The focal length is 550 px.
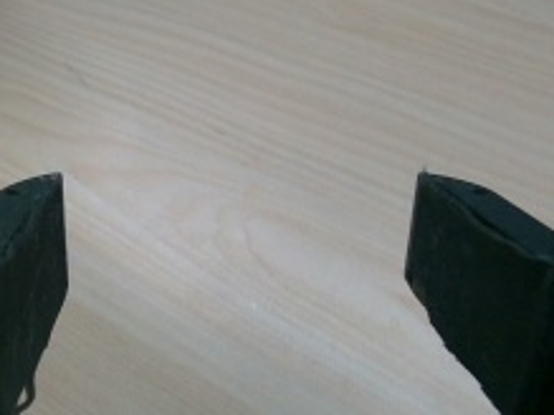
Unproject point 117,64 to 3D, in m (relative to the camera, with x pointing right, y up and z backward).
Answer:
(-0.091, 0.082, -0.300)

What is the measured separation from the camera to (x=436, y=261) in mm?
97

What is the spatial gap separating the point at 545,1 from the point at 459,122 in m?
0.14

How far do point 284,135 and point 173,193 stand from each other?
0.07 metres

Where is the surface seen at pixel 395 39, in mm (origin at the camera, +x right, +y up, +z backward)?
(69, 100, -336)

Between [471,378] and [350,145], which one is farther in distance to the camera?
[350,145]

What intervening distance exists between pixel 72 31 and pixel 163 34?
5.6cm

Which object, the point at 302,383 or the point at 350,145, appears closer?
the point at 302,383

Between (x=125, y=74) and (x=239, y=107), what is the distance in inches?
2.68

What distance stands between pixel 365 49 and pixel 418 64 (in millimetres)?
31

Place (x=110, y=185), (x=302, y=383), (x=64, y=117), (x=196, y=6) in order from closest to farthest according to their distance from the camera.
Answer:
1. (x=302, y=383)
2. (x=110, y=185)
3. (x=64, y=117)
4. (x=196, y=6)

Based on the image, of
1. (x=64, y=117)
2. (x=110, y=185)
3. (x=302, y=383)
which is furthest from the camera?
(x=64, y=117)

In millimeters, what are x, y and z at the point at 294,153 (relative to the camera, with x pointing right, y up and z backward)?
(8, 27, -276)

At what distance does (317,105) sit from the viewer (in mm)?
297

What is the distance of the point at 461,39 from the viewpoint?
1.123 feet

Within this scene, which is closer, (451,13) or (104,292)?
(104,292)

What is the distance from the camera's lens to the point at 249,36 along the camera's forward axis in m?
0.33

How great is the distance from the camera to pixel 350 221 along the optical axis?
256 millimetres

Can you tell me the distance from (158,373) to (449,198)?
0.486 feet

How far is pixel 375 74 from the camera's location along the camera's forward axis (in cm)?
31.6

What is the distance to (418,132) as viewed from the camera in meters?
0.29

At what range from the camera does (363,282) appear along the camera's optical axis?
23.9 cm

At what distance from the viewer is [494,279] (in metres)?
0.08
